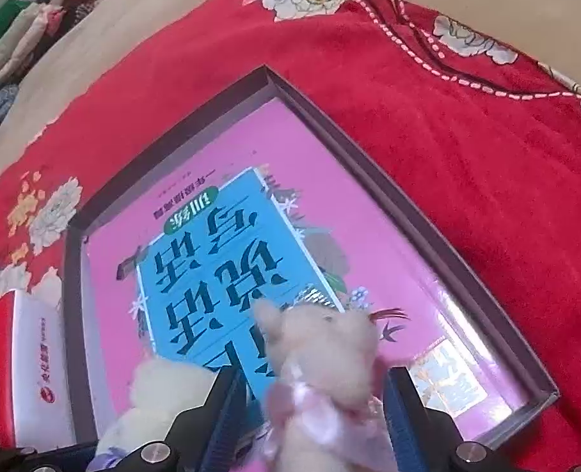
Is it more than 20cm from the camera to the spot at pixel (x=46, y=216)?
yes
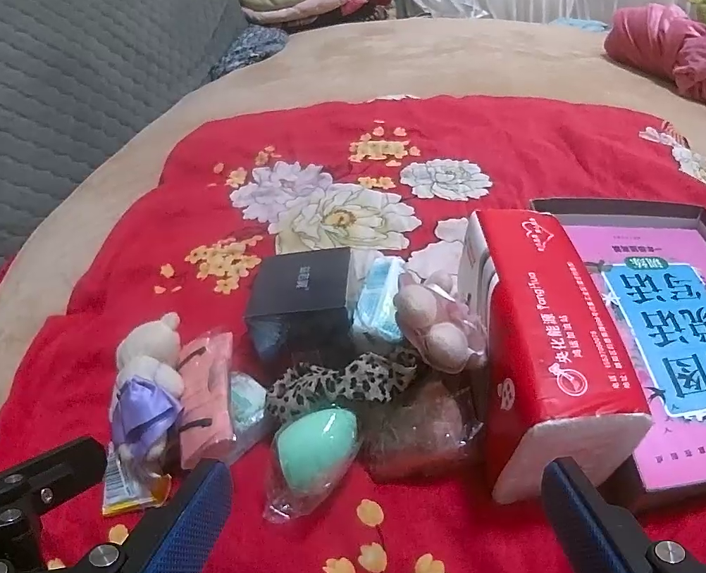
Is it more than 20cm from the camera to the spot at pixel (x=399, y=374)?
yes
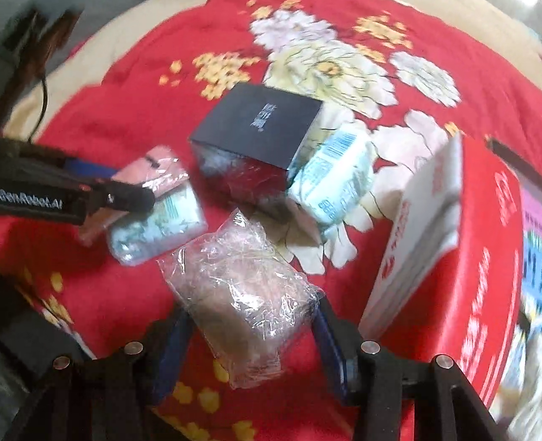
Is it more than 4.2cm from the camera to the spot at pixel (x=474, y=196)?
yes
